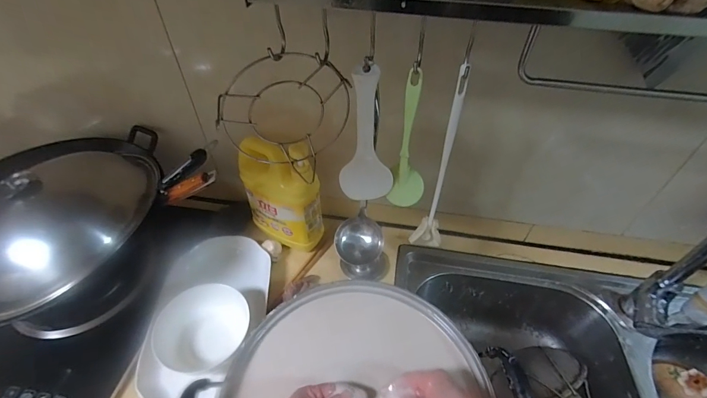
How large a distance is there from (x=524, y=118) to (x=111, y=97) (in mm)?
755

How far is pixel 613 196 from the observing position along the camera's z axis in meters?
0.617

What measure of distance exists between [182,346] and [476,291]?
555 mm

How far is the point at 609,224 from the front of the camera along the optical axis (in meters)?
0.657

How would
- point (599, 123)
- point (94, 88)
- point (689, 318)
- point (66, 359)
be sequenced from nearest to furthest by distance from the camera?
point (689, 318) < point (599, 123) < point (66, 359) < point (94, 88)

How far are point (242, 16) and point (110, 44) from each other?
0.273 m

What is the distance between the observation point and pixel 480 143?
1.896 feet

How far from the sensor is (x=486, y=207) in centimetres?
66.7

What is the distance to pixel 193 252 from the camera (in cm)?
66.9

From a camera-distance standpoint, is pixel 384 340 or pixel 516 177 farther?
pixel 516 177

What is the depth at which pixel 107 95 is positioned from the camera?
69.4 cm

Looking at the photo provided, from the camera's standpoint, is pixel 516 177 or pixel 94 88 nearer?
pixel 516 177

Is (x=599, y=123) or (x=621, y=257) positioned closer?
(x=599, y=123)

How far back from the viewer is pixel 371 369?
1.587 feet

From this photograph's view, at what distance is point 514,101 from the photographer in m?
0.522

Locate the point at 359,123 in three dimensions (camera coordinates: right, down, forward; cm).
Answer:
(0.6, -8.0, 37.5)

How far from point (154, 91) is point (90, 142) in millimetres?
150

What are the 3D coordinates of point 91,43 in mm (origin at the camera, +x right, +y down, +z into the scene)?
(-447, -267, 604)

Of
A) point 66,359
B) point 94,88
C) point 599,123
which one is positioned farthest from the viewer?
point 94,88

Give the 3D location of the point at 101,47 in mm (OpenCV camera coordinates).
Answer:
(-431, -260, 606)

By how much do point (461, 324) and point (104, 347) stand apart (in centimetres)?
70.7

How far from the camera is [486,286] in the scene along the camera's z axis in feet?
2.362

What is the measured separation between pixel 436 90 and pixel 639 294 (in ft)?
1.612
